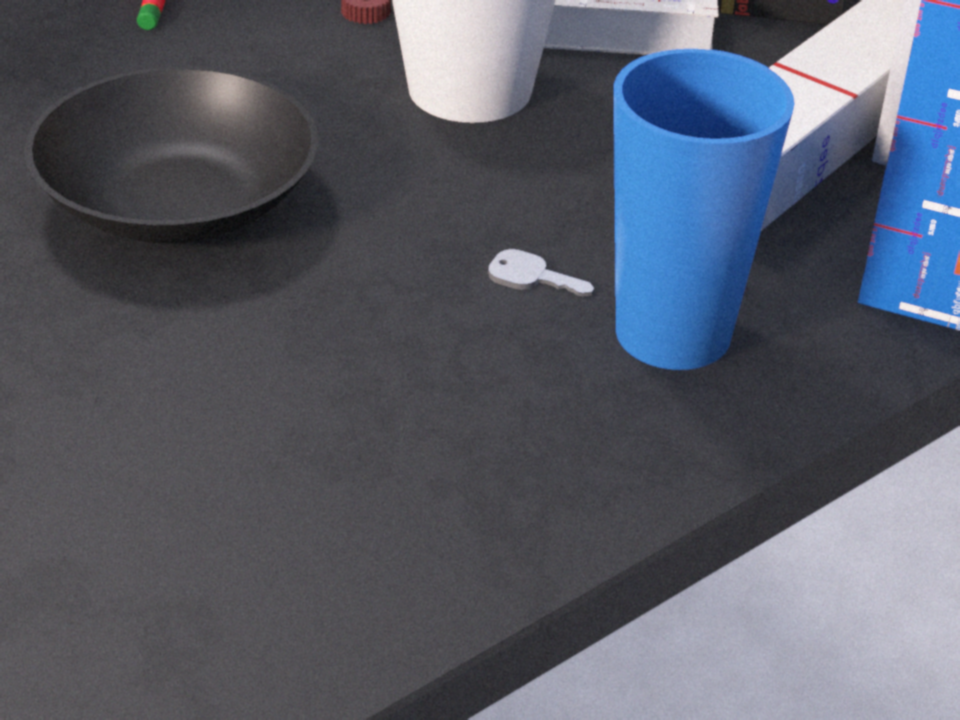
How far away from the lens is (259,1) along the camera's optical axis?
951mm

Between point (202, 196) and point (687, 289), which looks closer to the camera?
point (687, 289)

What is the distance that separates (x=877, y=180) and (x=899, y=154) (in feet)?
0.404

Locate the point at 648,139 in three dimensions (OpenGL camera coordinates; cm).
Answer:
(6.1, 7.9, -66.2)

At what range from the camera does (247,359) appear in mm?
727

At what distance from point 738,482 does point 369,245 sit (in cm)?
20.2

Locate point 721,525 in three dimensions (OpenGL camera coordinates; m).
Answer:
(0.088, -0.060, -0.669)

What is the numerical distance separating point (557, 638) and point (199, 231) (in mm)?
237

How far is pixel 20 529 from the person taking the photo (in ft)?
2.134

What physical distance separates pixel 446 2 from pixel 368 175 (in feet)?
0.277

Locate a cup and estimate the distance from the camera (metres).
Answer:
[691,197], 0.670 metres

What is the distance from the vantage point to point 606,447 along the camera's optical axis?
2.279 ft

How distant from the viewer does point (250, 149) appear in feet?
2.715

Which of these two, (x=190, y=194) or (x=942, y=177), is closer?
(x=942, y=177)

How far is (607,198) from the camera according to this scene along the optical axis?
2.700 ft

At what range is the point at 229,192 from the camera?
2.655 feet

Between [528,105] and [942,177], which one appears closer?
[942,177]

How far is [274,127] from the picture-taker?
2.703ft
